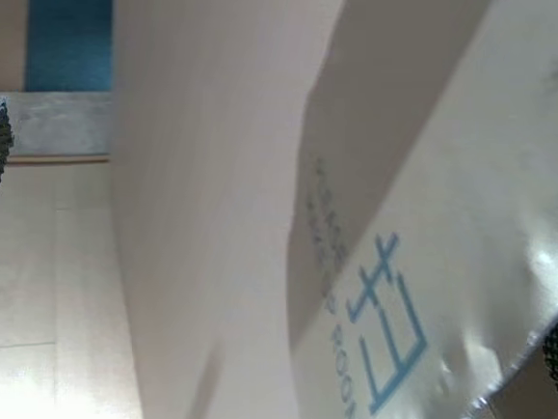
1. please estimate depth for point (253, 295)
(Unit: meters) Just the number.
0.370
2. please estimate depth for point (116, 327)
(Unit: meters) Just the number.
1.089
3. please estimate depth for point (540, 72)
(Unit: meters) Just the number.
0.074
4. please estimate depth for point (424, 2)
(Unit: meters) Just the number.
0.101
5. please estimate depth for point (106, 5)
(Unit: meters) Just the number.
1.750
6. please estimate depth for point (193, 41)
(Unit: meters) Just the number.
0.487
